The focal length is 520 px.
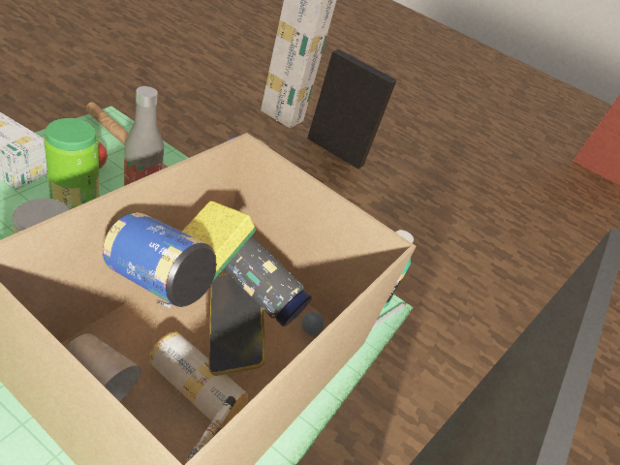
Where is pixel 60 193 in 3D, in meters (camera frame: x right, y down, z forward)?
(-0.399, -0.063, 0.837)

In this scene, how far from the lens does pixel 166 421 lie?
0.65m

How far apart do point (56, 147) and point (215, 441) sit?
55.4 centimetres

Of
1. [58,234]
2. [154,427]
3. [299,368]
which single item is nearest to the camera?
[299,368]

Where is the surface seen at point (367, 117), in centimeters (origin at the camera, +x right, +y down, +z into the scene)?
(28.0, -55.7, 253.6)

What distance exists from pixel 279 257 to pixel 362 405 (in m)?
1.03

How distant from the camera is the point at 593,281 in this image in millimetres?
586

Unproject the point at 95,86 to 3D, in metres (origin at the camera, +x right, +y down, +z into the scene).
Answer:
(-1.094, -0.744, 2.665)

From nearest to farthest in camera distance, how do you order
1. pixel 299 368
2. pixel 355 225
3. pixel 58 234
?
pixel 299 368, pixel 58 234, pixel 355 225

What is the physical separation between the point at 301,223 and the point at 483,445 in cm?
37.9

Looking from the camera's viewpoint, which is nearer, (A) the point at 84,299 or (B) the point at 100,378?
(B) the point at 100,378

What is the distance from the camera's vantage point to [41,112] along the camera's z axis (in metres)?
2.40

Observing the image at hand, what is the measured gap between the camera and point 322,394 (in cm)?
73.7

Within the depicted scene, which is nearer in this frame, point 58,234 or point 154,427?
point 58,234

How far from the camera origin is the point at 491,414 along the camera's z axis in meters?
0.66

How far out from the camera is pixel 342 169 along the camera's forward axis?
2676 millimetres

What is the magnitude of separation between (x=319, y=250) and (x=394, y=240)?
13.6 centimetres

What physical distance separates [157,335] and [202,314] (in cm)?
7.5

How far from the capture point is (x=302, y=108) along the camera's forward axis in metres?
2.82

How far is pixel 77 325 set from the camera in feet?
2.30

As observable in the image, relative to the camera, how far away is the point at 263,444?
0.61 meters

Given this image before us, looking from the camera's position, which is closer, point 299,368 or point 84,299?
point 299,368

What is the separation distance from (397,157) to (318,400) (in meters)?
2.31
